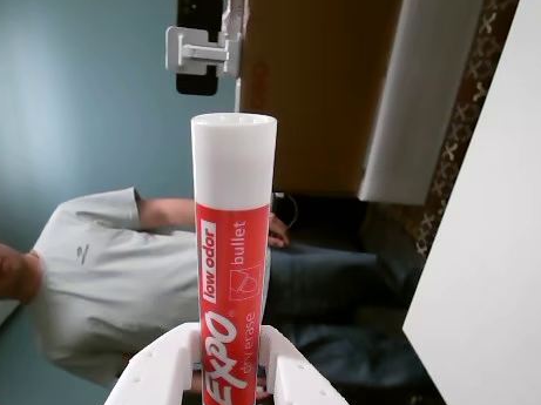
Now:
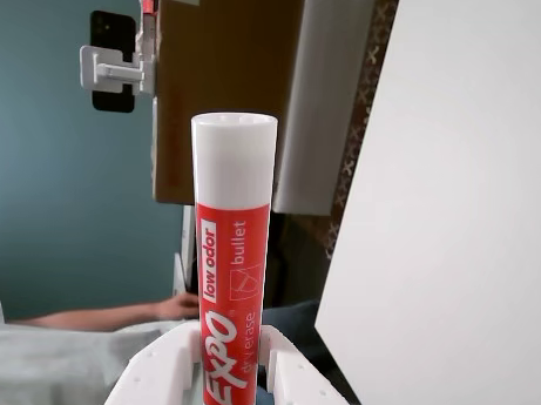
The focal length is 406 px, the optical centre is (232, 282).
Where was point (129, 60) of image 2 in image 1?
[215, 40]
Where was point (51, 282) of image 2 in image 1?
hidden
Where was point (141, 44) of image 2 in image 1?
[227, 23]
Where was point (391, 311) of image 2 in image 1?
[507, 327]
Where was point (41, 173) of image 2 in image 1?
[127, 156]
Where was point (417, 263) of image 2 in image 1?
out of view
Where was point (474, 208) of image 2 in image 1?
out of view
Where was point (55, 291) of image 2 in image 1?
hidden
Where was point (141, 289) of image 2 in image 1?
hidden
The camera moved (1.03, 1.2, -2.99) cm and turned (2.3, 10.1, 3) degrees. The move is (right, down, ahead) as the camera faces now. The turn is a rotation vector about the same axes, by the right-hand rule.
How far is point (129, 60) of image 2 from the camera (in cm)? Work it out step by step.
Match in image 1: (215, 40)
Lens distortion: small
With the camera's turn undone = (215, 40) rotated by (-2.3, -10.1, -3) degrees = (131, 59)
Parallax in x = 131 - 129 = 2 px, too small to triangulate
Depth ≈ 81.7 cm
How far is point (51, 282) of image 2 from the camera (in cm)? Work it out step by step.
Match in image 1: hidden, so can't triangulate
Depth ≈ 333.4 cm
